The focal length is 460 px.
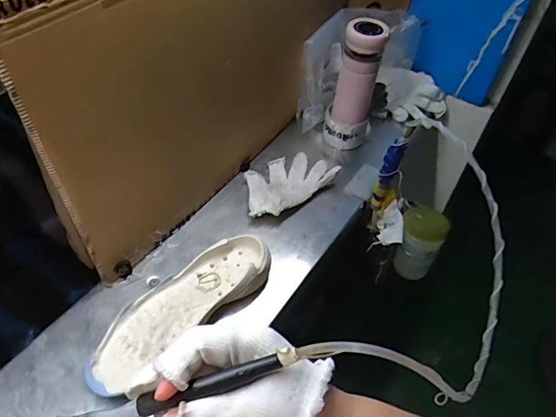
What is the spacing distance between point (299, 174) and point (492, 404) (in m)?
1.086

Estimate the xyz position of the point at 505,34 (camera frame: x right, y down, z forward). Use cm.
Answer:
(42.9, -32.9, 85.9)

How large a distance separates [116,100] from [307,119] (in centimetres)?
38.3

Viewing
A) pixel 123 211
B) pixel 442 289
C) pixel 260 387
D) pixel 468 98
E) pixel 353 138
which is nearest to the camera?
pixel 260 387

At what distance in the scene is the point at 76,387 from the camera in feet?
1.824

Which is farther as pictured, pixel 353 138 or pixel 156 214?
pixel 353 138

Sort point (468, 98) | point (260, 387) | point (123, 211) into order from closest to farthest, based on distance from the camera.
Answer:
point (260, 387), point (123, 211), point (468, 98)

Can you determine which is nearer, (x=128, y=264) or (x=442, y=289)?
(x=128, y=264)

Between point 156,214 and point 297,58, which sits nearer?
point 156,214

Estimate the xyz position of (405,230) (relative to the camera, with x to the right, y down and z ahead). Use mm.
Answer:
(233, 41, 836)

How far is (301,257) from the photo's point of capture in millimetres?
699

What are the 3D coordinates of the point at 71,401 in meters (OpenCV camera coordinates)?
(-0.245, 0.230, 0.542)

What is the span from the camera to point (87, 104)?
0.603m

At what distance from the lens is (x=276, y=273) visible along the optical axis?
687mm

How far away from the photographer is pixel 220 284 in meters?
0.642

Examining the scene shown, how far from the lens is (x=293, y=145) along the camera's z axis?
93.7cm

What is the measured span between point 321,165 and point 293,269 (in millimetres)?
227

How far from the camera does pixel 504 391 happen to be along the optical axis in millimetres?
1361

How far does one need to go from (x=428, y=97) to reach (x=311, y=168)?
358 mm

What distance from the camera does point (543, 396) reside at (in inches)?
51.10

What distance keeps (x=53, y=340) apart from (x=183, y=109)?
1.208 ft

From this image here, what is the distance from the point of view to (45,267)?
2.314 feet

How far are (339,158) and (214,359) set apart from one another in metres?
0.658
